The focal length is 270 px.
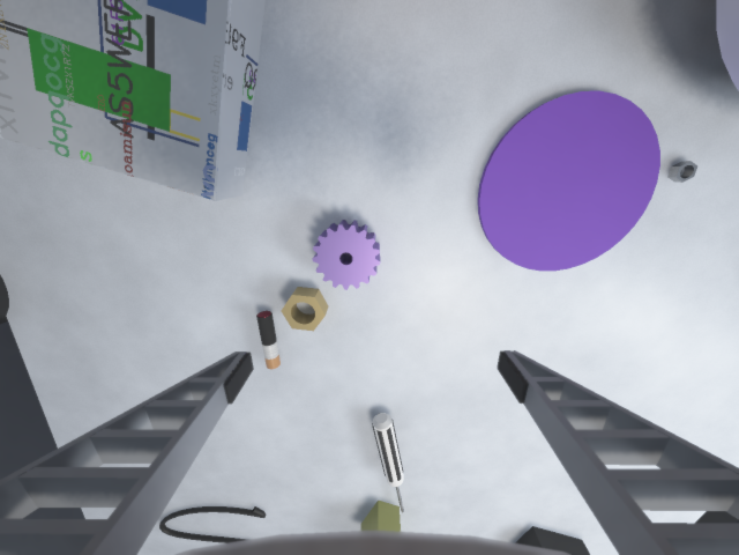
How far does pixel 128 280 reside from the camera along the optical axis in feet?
0.63

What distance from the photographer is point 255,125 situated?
0.15 meters

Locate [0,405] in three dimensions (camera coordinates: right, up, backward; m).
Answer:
(-1.593, -0.551, -1.183)

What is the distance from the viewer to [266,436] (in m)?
0.24

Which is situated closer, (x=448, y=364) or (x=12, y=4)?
(x=12, y=4)

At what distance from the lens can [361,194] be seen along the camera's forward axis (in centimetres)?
16.5

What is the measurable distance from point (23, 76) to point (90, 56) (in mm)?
34

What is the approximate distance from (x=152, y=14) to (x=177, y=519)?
16.85 inches

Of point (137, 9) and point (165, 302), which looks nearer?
point (137, 9)

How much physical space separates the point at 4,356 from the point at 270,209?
1696mm

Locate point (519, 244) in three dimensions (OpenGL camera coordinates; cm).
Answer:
(9.3, 2.0, -17.0)

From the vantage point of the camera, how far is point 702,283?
7.08 inches

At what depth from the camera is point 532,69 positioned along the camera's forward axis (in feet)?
0.46

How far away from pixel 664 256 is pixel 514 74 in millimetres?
148

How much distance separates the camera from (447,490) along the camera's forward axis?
264 mm

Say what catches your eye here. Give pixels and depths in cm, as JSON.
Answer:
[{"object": "block", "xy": [382, 518], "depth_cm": 26.0}, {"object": "gear", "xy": [344, 264], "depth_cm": 16.5}, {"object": "nut", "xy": [301, 317], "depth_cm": 19.1}, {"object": "box", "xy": [135, 86], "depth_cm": 12.1}, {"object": "screwdriver", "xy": [389, 451], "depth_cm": 22.4}, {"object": "coaster", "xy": [568, 180], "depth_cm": 15.5}]

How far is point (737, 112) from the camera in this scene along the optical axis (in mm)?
144

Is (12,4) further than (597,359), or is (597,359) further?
(597,359)
